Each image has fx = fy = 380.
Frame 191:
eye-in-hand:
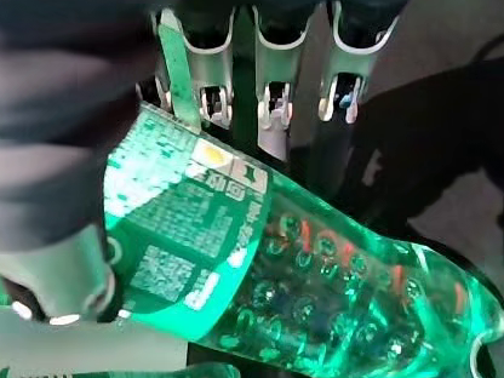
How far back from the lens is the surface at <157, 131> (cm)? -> Around 10.0 centimeters.
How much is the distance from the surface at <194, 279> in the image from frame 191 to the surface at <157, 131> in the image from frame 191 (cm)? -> Around 4.0 centimeters.
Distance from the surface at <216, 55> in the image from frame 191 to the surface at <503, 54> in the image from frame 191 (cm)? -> Around 15.1 centimeters.
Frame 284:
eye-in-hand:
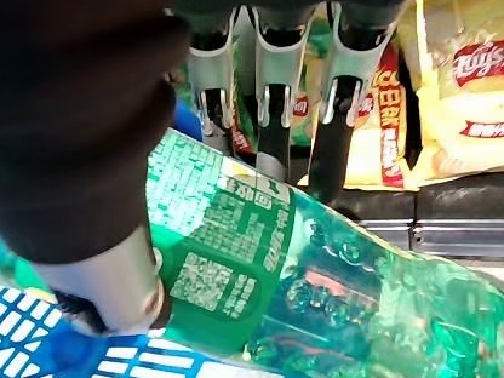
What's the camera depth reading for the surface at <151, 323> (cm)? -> Around 9.6 centimeters.
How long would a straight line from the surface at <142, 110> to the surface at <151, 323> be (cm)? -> Around 6.0 centimeters.
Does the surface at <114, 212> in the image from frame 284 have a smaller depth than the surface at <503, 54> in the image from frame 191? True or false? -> True.
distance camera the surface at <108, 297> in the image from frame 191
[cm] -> Around 8.0 centimeters.
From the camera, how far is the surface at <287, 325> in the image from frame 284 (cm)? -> Around 11.9 centimeters.
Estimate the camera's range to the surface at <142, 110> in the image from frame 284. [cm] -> Around 6.2 centimeters.
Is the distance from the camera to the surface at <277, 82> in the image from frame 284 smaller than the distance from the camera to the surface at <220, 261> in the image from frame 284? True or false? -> False.
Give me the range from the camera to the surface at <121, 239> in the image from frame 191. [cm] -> Around 9.1 centimeters.
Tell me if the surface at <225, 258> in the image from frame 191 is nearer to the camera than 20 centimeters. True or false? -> True.
